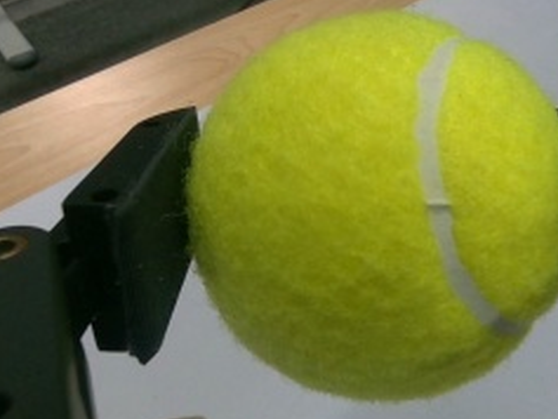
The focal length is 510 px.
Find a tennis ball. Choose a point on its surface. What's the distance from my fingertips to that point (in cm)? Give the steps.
Where the fingertips would meet: pixel (361, 166), depth ≈ 10.8 cm
Tennis ball: pixel (382, 203), depth ≈ 7.4 cm
Ahead = object depth − fingertip depth = 7.4 − 10.8 = -3.4 cm
Right of the fingertips ≈ 0.2 cm
Down from the fingertips ≈ 0.7 cm
Straight-line distance = √(ahead² + right² + down²) = √((-3.4)² + 0.2² + 0.7²) = 3.5 cm
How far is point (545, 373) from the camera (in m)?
0.25
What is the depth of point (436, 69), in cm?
8.1
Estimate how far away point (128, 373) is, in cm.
23.4
